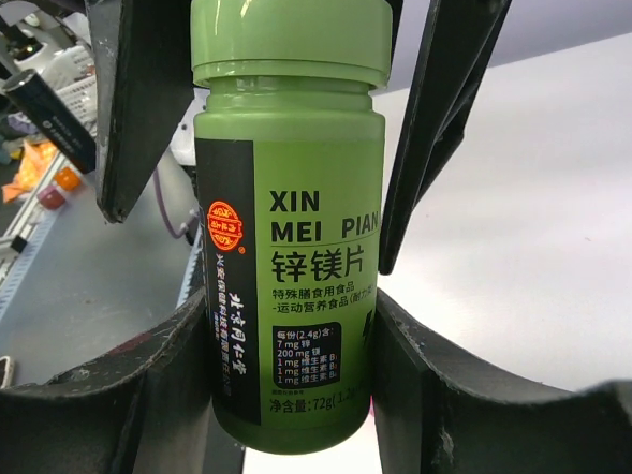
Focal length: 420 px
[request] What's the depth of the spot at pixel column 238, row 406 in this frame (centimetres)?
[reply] 11.0
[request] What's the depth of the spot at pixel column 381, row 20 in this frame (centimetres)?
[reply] 9.8
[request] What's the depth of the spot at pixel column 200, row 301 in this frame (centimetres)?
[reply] 12.3
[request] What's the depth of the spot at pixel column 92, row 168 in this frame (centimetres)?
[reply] 87.4
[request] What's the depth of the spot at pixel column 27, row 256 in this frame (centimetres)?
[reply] 75.5
